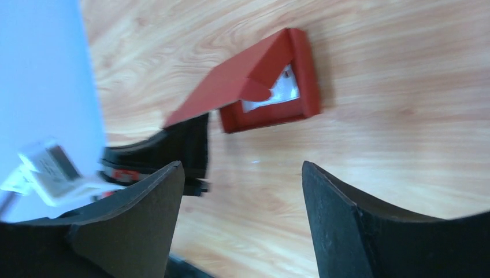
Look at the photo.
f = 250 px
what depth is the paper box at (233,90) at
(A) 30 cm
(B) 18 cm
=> (B) 18 cm
